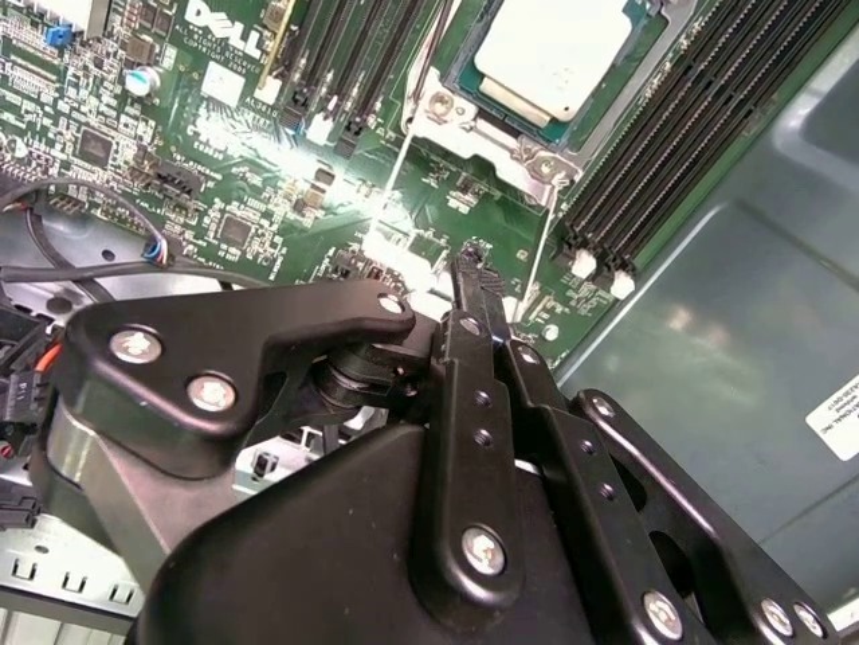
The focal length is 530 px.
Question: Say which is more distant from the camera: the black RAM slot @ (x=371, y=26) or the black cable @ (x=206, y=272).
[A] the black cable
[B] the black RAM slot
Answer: A

